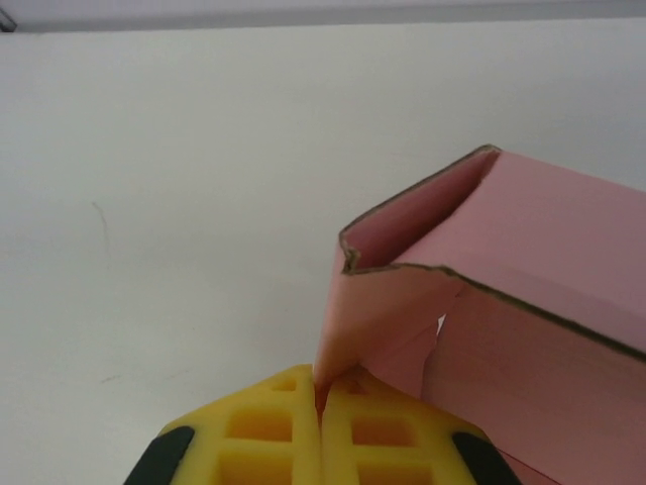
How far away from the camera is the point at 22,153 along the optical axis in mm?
366

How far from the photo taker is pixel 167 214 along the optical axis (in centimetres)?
30.8

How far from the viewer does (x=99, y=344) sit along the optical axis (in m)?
0.277

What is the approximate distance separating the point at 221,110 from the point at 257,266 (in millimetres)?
150

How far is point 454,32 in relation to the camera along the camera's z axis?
325 mm

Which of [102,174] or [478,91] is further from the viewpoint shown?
[102,174]

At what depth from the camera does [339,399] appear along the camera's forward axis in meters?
0.074

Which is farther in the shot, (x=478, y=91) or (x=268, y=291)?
(x=478, y=91)

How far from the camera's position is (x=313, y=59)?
34.3 cm

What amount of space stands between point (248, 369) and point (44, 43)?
427 millimetres

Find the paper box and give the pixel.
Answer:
[525, 293]

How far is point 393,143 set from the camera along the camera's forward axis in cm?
29.5

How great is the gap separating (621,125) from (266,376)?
289 mm

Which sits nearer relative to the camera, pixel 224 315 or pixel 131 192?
pixel 224 315

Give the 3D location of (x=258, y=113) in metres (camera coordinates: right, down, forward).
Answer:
(-0.051, -0.108, 0.331)

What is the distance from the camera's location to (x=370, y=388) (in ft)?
0.259

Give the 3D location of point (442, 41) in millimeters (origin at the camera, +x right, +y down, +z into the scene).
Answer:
(101, -165, 323)
